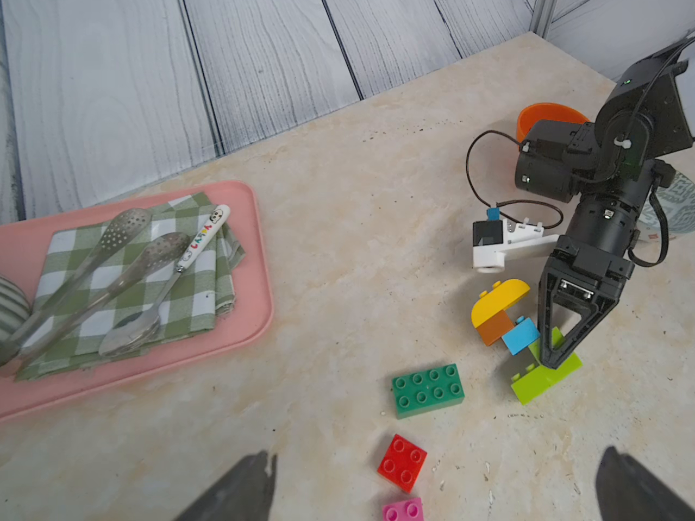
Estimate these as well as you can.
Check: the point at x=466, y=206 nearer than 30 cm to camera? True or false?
false

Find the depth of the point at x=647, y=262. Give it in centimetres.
approx. 38.2 cm

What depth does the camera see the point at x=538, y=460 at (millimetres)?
approx. 295 mm

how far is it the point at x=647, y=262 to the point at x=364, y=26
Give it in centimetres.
approx. 50.3 cm

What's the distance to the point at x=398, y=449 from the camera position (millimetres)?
approx. 304 mm

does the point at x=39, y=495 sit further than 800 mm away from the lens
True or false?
false

